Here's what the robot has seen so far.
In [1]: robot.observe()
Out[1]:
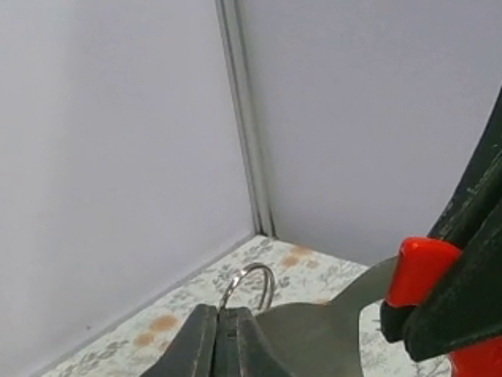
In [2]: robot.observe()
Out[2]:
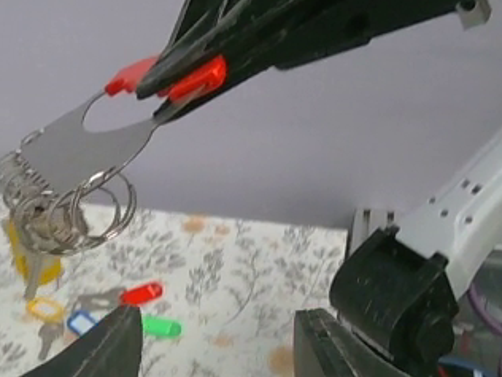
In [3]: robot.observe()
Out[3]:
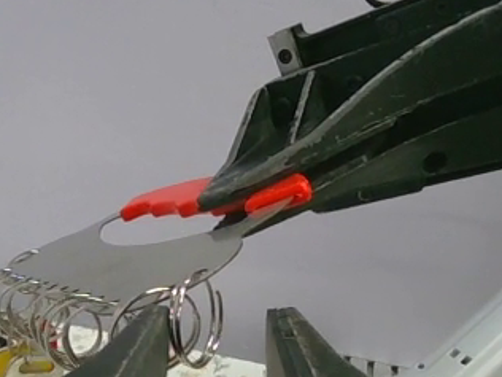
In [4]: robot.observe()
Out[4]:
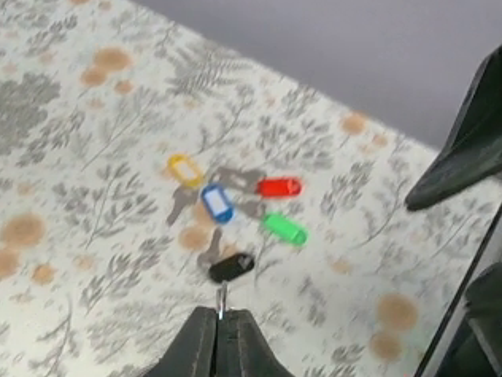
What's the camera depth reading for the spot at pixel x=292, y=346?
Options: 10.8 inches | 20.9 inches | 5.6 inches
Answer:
20.9 inches
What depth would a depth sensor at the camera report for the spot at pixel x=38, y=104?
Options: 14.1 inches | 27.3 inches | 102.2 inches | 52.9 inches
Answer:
27.3 inches
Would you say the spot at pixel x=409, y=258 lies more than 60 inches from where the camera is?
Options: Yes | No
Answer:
No
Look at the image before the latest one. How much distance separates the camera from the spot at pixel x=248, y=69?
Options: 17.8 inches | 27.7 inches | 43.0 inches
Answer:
27.7 inches
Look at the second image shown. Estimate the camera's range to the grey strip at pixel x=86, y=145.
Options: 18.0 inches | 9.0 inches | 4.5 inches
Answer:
9.0 inches
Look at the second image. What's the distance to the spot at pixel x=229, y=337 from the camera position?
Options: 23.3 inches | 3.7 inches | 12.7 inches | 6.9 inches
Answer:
23.3 inches
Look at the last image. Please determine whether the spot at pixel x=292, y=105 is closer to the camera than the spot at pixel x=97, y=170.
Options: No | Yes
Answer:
No
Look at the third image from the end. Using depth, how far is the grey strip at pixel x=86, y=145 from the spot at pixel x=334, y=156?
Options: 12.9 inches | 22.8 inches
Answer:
22.8 inches
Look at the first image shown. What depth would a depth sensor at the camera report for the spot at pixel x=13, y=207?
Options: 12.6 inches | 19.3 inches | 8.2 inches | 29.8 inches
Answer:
29.8 inches
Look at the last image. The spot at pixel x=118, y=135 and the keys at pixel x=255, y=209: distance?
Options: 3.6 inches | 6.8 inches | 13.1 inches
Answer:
6.8 inches
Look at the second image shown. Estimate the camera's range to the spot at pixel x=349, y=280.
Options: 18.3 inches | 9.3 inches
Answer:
18.3 inches
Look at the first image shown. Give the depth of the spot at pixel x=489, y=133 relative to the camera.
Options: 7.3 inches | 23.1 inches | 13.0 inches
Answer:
7.3 inches
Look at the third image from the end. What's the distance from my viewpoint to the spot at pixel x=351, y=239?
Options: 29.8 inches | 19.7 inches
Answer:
29.8 inches
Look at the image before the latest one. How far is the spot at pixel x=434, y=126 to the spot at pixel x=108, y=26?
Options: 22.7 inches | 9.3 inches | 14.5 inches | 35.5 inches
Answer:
22.7 inches
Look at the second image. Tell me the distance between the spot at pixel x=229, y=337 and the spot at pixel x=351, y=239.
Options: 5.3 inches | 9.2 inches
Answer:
9.2 inches
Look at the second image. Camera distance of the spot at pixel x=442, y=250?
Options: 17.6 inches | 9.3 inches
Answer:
17.6 inches
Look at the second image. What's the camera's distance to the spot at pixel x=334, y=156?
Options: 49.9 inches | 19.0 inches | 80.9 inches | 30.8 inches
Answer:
30.8 inches
